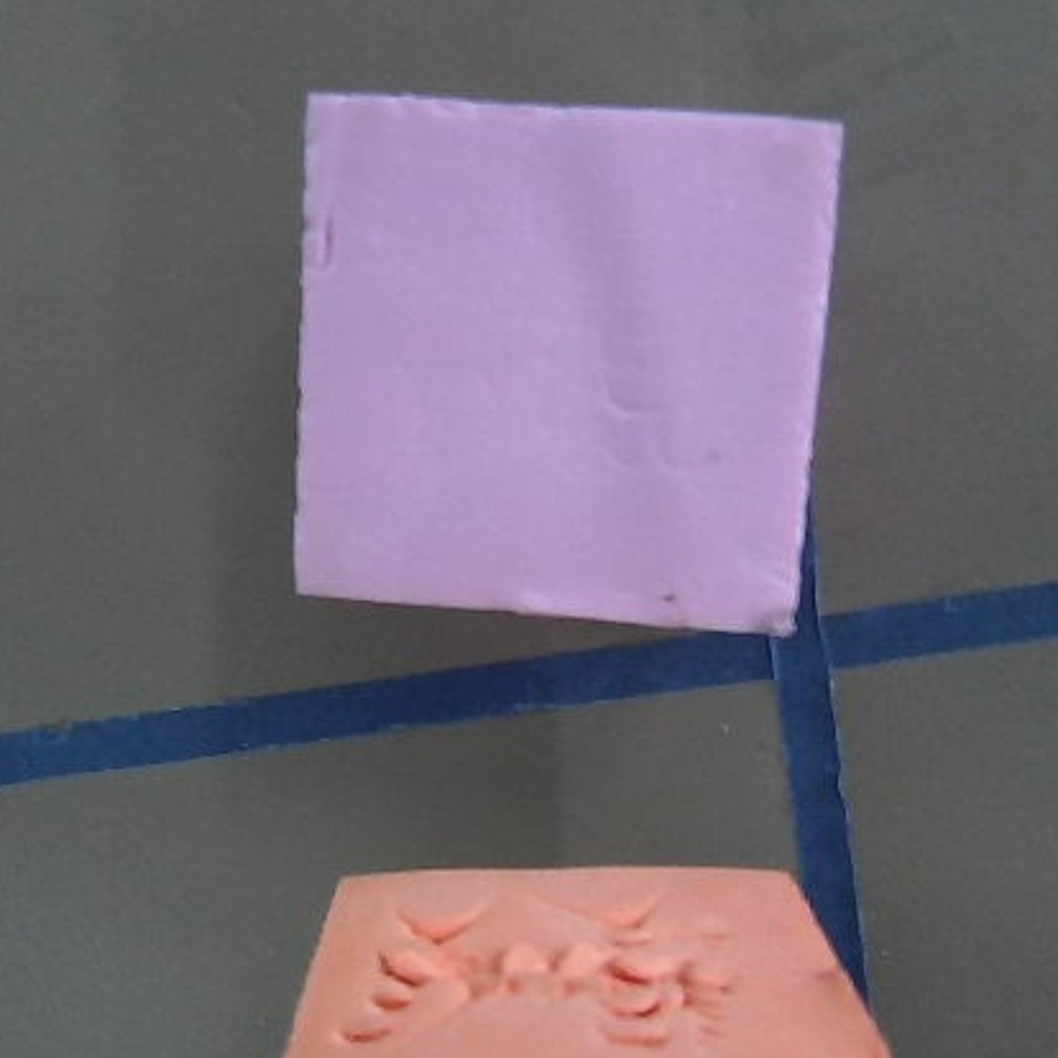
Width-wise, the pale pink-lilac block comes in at 6 centimetres.
